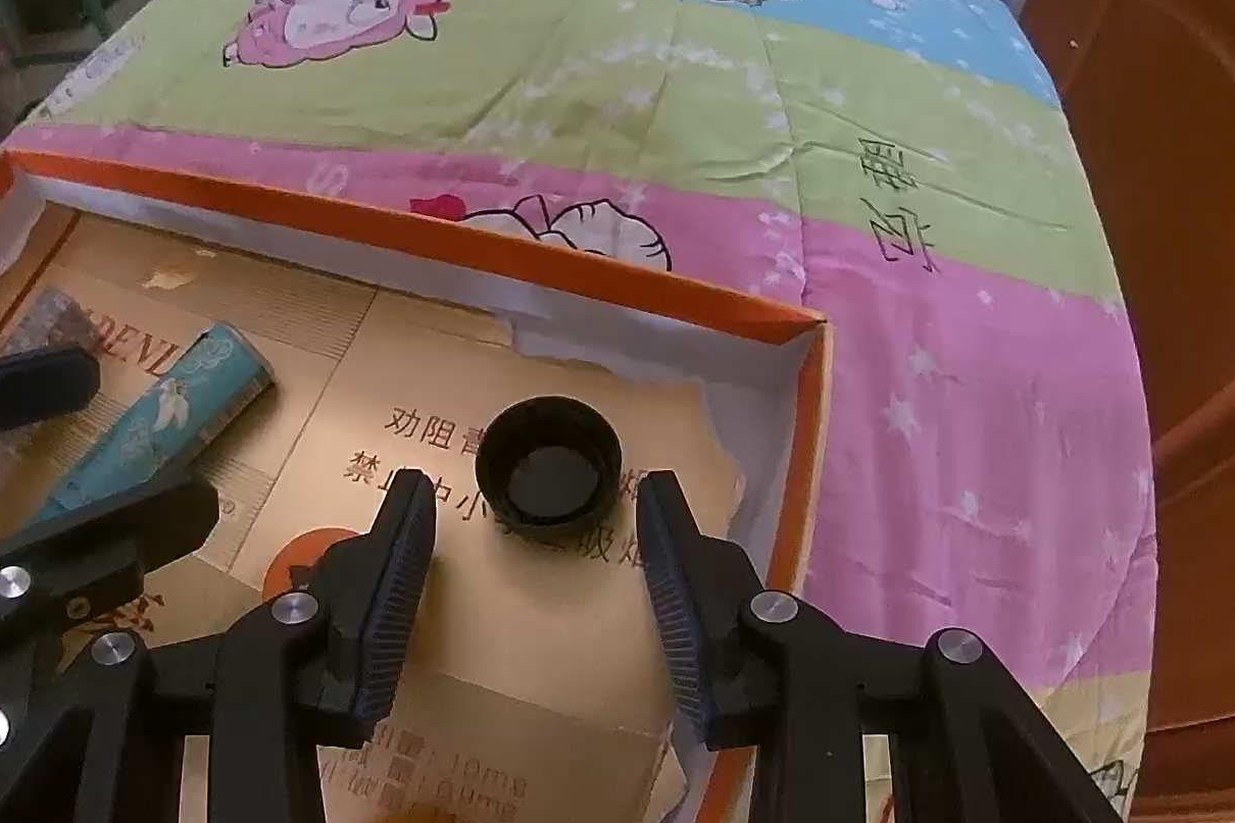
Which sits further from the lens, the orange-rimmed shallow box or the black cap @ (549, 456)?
orange-rimmed shallow box
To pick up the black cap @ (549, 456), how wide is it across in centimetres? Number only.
3.0
